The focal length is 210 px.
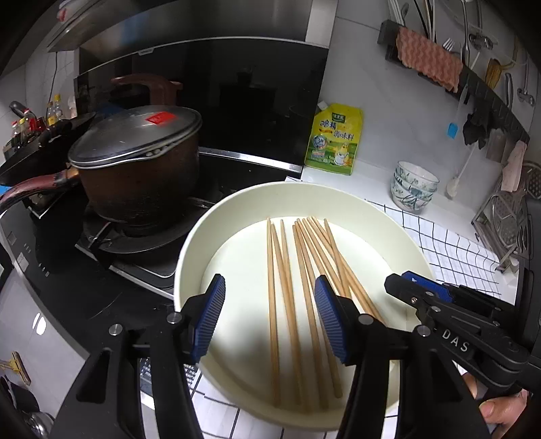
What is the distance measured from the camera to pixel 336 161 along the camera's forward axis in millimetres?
478

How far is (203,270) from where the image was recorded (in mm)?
221

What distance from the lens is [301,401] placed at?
0.453 ft

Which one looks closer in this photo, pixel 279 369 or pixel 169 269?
pixel 279 369

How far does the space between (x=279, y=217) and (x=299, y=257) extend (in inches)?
2.86

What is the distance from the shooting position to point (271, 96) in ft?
1.227

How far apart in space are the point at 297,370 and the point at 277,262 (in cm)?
13.2

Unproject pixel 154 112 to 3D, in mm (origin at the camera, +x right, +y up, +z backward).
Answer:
(-140, 138, -194)

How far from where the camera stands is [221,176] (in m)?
0.422

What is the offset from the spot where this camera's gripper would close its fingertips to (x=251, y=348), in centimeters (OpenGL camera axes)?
(-1.8, -8.3, -4.4)

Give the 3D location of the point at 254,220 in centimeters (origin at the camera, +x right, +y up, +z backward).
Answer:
(-2.2, 0.8, -28.6)

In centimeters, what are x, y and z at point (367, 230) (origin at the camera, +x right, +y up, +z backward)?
(14.7, -0.7, -28.8)

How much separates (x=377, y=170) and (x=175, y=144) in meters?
0.499

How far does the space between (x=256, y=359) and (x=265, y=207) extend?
192mm

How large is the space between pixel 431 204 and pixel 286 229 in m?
0.523

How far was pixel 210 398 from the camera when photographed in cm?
14.2

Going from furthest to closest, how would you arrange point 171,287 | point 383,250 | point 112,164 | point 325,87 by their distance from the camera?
1. point 325,87
2. point 383,250
3. point 171,287
4. point 112,164

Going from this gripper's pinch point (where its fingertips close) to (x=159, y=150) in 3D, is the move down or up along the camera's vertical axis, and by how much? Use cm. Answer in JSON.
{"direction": "up", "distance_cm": 11.1}

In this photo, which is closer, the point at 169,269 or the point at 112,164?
the point at 112,164

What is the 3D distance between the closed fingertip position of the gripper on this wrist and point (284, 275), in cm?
11.1

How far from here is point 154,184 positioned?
0.198m

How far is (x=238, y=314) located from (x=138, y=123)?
0.235m

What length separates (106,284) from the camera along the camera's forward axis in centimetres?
20.8

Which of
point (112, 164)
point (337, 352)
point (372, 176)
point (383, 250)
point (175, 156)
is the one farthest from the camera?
point (372, 176)

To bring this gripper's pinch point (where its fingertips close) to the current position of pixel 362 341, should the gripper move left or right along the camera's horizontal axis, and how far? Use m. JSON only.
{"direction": "right", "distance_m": 0.036}

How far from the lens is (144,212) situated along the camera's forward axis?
21.3 cm

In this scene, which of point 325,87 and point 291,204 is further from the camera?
point 325,87
